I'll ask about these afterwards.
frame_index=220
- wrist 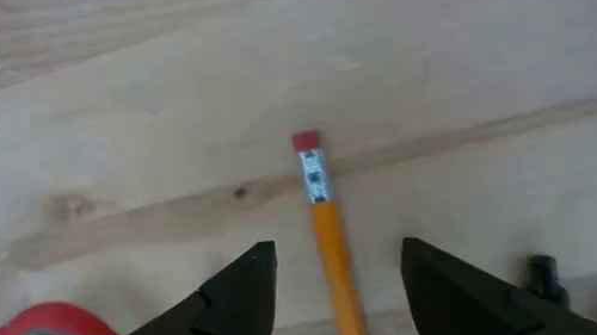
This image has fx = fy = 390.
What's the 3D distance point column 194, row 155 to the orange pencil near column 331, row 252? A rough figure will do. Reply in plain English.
That's roughly 0.05 m.
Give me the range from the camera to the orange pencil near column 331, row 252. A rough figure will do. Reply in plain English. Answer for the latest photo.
About 0.11 m.
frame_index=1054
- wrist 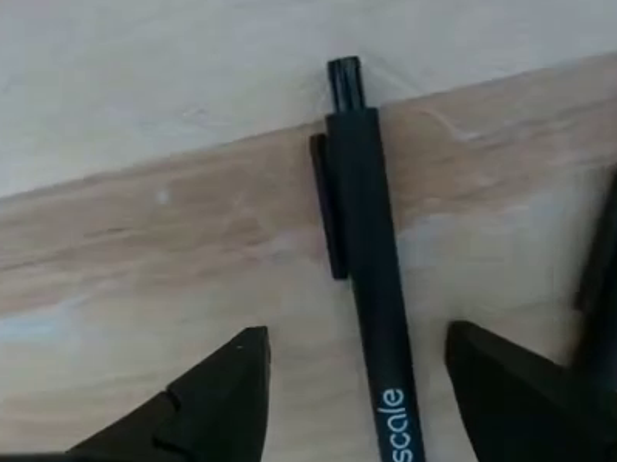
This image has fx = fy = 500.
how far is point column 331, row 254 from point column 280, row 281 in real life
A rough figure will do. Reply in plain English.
roughly 0.01 m
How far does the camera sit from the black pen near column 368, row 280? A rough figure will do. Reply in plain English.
Estimated at 0.08 m.
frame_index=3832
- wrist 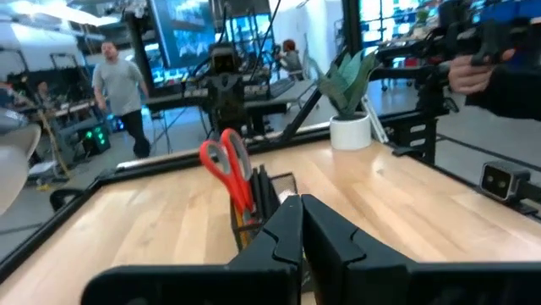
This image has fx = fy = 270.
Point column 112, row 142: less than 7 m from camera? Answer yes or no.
Yes.
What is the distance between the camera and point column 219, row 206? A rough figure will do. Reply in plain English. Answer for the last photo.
Roughly 0.51 m from the viewpoint.
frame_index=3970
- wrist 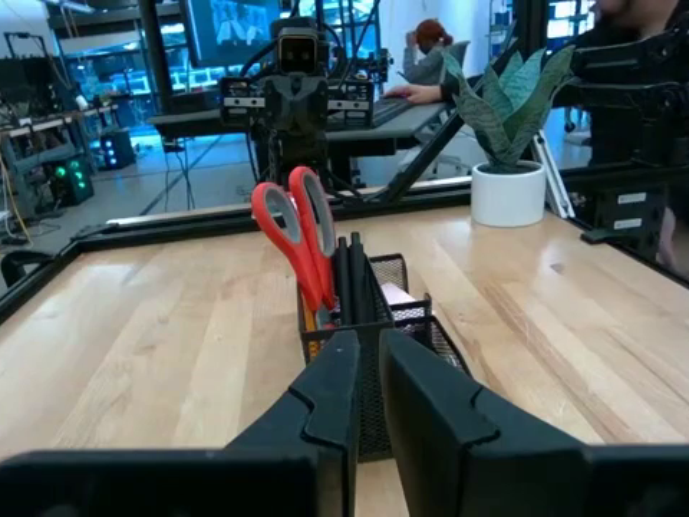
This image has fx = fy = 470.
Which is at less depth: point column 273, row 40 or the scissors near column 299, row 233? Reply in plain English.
The scissors near column 299, row 233.
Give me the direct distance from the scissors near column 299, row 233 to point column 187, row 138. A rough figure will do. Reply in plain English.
I'd say 1.11 m.
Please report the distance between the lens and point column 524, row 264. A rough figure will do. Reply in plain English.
Approximately 0.53 m.
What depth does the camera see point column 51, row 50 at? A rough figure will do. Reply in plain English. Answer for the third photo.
The camera is 4.10 m from point column 51, row 50.
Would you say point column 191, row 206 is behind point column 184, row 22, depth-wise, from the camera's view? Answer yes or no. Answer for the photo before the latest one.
No.
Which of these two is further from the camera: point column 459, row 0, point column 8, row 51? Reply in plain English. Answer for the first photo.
point column 8, row 51
